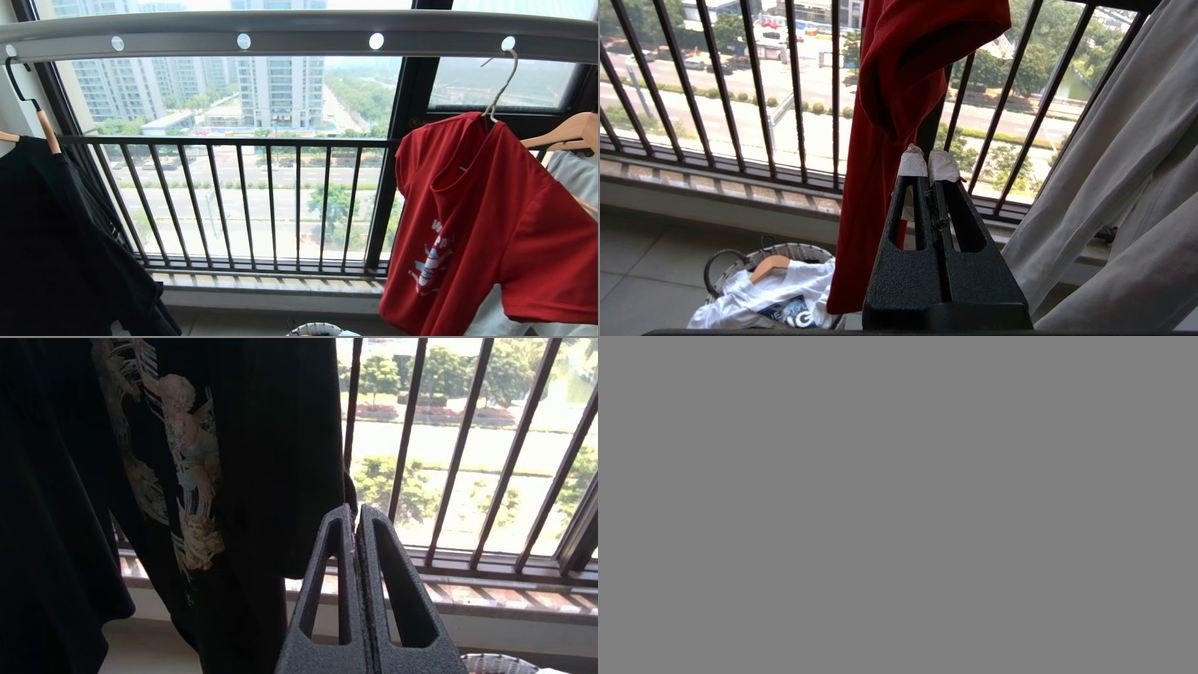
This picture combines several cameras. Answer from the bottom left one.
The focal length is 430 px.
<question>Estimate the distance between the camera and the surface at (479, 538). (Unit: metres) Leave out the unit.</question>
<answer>1.22</answer>
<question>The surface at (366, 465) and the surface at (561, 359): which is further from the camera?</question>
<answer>surface at (366, 465)</answer>
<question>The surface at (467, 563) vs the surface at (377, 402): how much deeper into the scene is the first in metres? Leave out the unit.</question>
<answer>0.21</answer>
